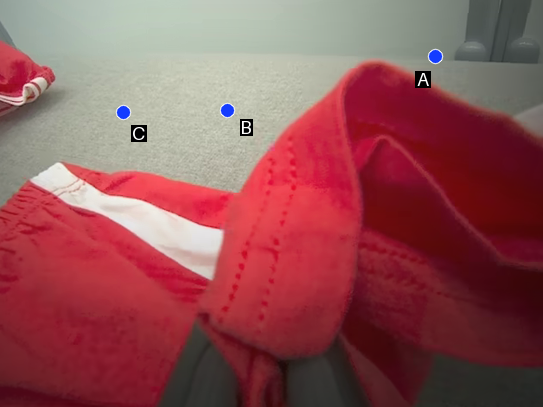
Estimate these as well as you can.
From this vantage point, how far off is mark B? 29.8 centimeters.
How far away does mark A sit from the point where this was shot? 57.4 centimeters.
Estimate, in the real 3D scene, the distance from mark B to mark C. 8.7 centimeters.
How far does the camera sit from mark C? 32.2 centimeters.
